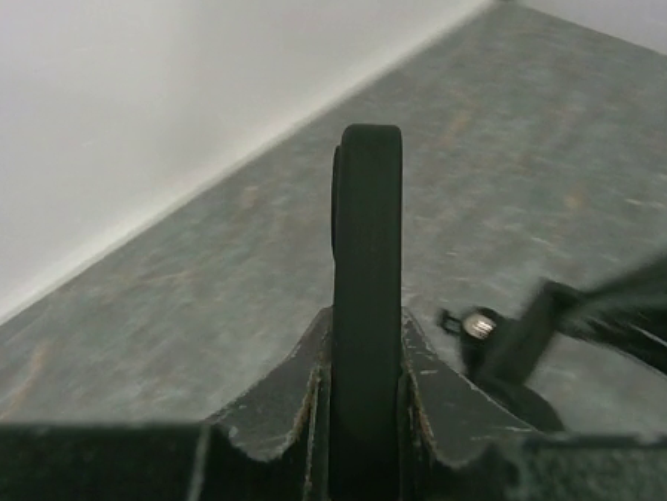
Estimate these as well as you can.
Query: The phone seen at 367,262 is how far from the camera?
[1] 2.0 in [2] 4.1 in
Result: 2
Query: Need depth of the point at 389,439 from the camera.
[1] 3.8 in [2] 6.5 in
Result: 1
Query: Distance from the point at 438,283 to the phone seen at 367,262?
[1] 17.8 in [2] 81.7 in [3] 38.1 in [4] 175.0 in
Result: 1
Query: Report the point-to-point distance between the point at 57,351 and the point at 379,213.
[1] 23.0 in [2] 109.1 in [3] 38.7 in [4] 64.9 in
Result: 1
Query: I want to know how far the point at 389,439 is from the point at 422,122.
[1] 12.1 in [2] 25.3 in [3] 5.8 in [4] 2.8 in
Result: 2
